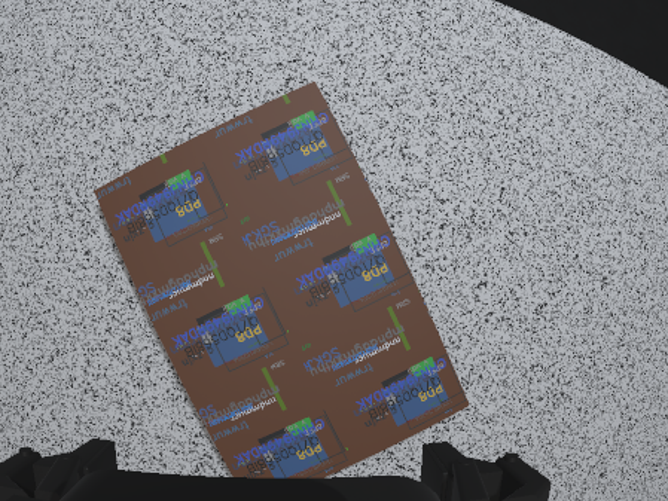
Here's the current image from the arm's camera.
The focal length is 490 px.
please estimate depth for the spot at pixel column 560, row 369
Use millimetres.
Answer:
295 mm from the camera.
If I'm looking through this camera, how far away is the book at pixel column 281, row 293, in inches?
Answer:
The camera is 10.3 in from the book at pixel column 281, row 293.
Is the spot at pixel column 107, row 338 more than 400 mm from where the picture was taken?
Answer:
No.
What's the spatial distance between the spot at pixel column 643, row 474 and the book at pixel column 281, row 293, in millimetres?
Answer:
About 308 mm apart.
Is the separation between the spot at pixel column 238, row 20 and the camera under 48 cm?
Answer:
Yes.
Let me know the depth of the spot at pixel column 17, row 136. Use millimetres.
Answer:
Somewhere near 269 mm.
